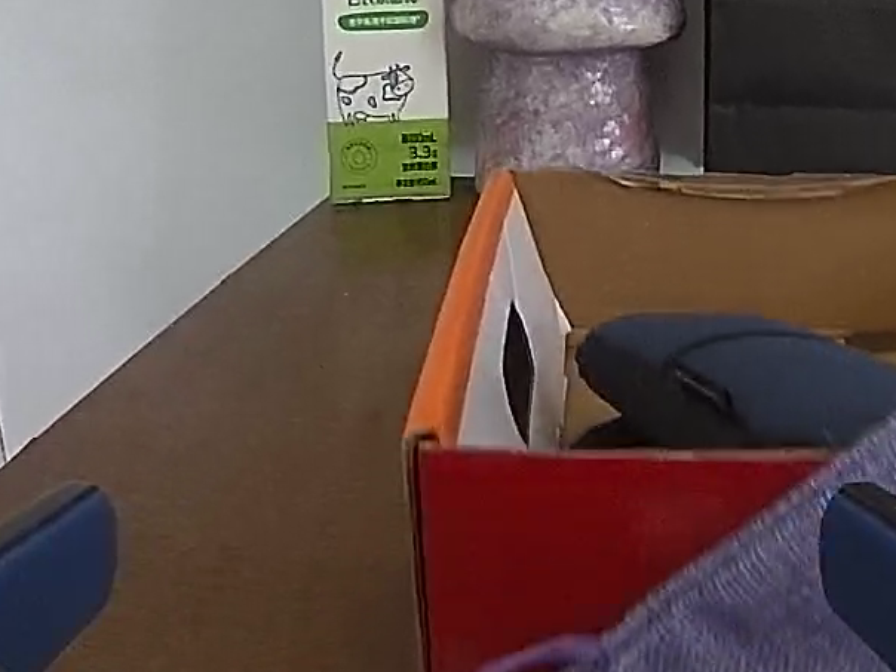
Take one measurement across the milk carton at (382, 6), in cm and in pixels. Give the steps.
True span ≈ 6.9 cm
Endpoints: (323, 8), (442, 4)
Span in pixels = sqrt((442 - 323)^2 + (8 - 4)^2) = 119 px
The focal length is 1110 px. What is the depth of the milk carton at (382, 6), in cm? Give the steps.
Depth = focal length * true span / span in pixels = 1110 * 6.9 / 119 = 64.4 cm
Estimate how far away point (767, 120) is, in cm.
58.9
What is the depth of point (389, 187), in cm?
66.0
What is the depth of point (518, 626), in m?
0.202
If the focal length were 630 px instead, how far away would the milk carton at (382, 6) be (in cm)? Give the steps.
Depth = focal length * true span / span in pixels = 630 * 6.9 / 119 = 36.5 cm
